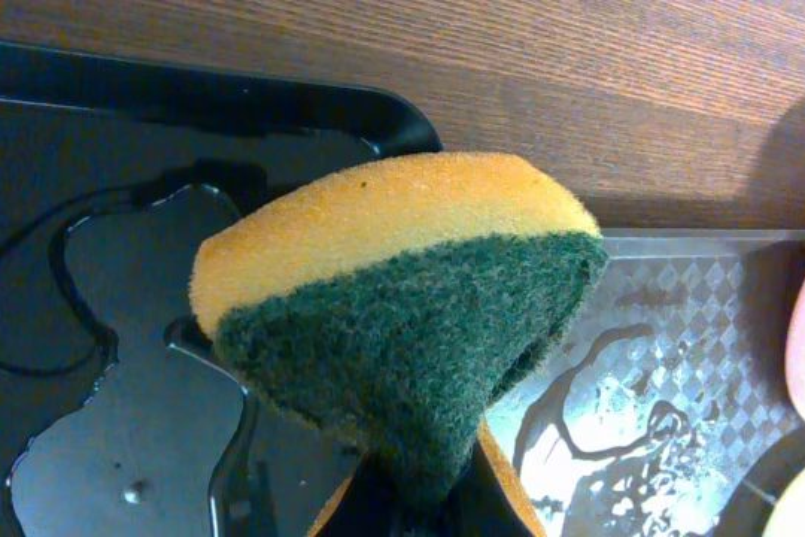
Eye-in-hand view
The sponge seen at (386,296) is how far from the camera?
0.066 meters, roughly.
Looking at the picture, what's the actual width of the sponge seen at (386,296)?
I'd estimate 0.048 meters.
